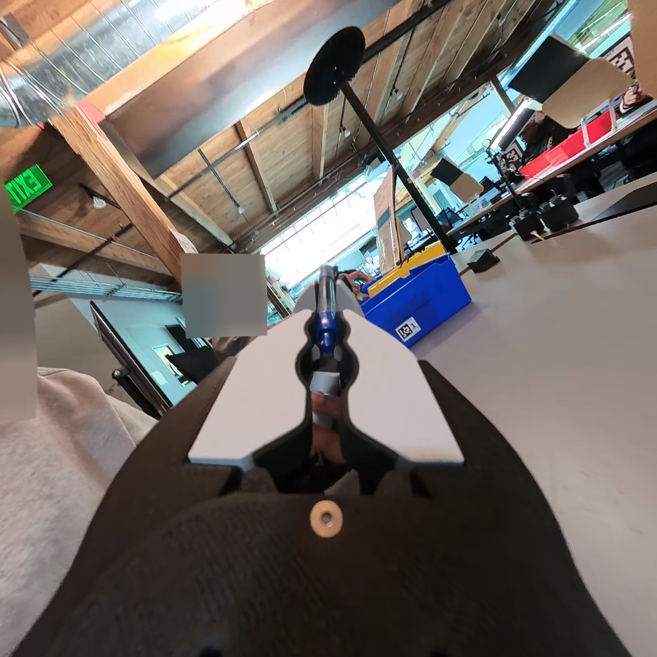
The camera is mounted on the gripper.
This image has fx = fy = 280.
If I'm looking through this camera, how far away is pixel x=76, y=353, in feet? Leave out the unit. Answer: 11.5
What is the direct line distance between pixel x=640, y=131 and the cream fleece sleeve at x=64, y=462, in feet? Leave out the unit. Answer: 7.5
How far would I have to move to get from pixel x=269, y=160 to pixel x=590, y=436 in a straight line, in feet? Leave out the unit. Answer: 17.8
